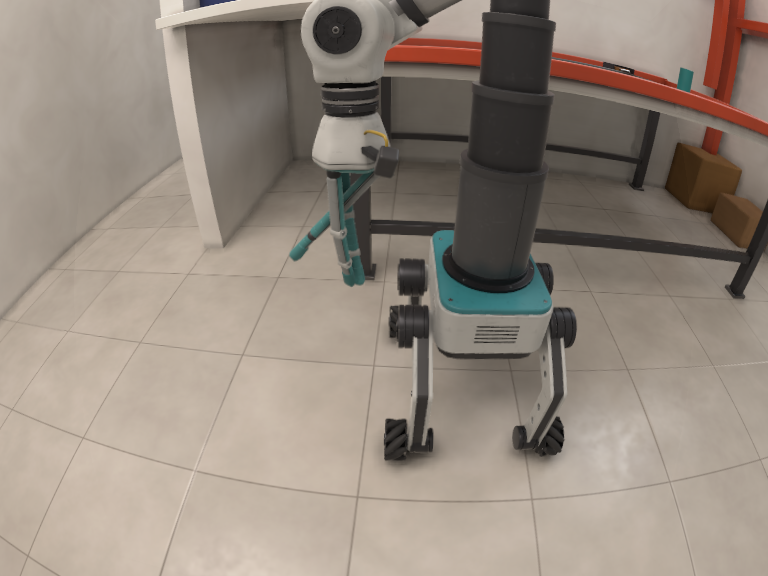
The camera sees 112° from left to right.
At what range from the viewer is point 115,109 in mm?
1889

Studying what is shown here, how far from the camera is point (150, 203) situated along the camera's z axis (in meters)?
2.08

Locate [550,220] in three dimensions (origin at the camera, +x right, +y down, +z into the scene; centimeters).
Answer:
(83.7, -33.9, 184.3)

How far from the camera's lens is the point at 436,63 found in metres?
0.96

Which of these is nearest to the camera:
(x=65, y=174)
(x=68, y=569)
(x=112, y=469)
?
(x=68, y=569)

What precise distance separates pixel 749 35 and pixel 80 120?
14.057 ft

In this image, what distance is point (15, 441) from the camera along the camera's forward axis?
0.78 m

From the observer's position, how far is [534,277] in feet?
2.52

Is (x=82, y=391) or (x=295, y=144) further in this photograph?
(x=295, y=144)

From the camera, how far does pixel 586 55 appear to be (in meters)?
1.92

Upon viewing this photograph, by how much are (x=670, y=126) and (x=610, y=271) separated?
159.3 centimetres

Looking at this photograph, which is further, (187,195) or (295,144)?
(295,144)

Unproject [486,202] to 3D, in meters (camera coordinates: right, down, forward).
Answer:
(0.175, -0.146, 0.648)

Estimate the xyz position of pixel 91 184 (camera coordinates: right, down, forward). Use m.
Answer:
(-1.706, -0.604, 1.804)

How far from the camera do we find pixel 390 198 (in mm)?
2007

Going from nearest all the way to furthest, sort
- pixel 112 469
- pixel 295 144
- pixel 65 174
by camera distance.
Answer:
1. pixel 112 469
2. pixel 65 174
3. pixel 295 144

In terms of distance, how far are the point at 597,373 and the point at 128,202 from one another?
2.64 metres

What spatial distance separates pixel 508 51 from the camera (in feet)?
1.65

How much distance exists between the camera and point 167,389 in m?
1.01

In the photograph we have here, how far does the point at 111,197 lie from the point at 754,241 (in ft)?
11.35

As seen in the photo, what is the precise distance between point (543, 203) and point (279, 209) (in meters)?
1.41

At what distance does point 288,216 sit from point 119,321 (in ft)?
3.07

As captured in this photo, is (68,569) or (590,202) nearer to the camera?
(68,569)
